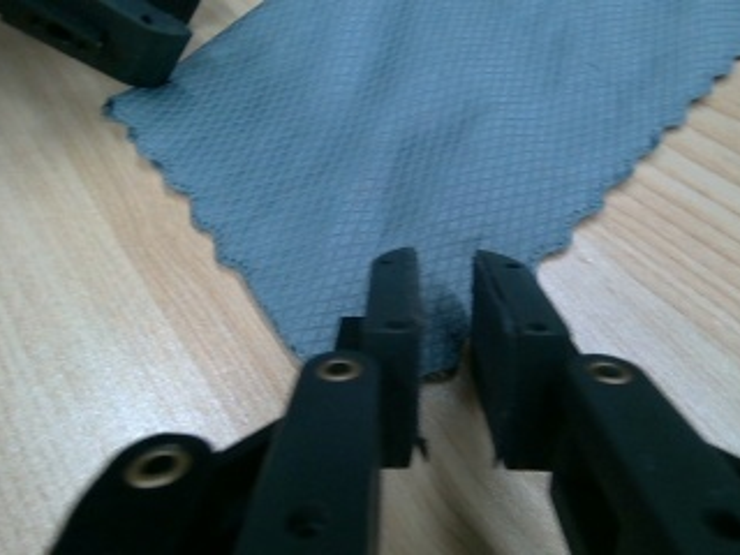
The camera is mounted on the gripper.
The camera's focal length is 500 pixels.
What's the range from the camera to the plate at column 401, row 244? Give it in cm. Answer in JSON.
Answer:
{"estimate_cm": null}
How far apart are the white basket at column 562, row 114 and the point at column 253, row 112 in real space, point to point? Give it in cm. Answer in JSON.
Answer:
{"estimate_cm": null}
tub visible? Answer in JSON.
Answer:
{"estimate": false}
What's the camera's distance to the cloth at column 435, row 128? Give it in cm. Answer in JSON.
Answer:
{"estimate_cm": 14.0}
